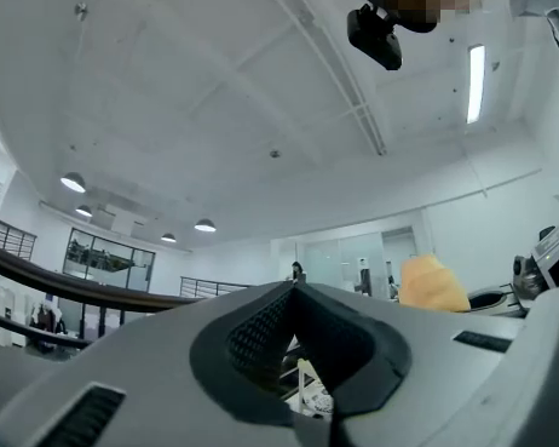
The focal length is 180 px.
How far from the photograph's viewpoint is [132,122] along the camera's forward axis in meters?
2.931

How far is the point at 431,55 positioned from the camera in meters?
1.276

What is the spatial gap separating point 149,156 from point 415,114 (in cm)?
585.9

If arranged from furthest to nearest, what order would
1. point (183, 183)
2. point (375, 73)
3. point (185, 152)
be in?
point (183, 183)
point (185, 152)
point (375, 73)

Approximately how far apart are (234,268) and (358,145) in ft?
17.757

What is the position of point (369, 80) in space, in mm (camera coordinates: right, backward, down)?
(1207, -1825, -1904)

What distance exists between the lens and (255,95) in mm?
2348

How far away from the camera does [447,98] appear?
179.7 cm

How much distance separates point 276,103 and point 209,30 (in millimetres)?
1465

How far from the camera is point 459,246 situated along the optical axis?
236.0 cm

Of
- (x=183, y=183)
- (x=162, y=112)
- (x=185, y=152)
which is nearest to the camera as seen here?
(x=162, y=112)

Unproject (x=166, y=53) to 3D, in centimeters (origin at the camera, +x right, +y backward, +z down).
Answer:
(-171.7, -174.0, -233.2)

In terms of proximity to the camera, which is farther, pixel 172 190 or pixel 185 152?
pixel 172 190

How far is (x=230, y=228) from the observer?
5.952 metres

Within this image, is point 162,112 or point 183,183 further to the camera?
point 183,183

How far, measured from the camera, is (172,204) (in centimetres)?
608.2

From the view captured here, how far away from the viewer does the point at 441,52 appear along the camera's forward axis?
118.8cm

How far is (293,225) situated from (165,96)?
3787mm

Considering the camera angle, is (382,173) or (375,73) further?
(382,173)

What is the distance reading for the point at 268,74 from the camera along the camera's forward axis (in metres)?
2.092

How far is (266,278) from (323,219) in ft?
8.711

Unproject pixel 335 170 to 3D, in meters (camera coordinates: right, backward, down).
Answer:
(1.276, -3.893, -1.194)

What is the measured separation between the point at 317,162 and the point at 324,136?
0.720 metres
